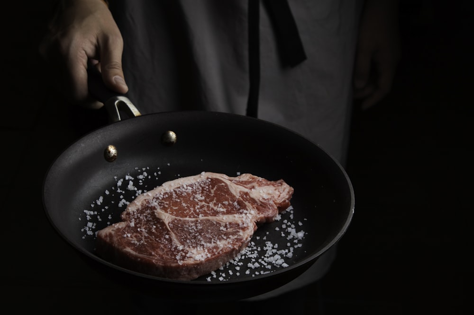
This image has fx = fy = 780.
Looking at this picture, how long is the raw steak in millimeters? 182
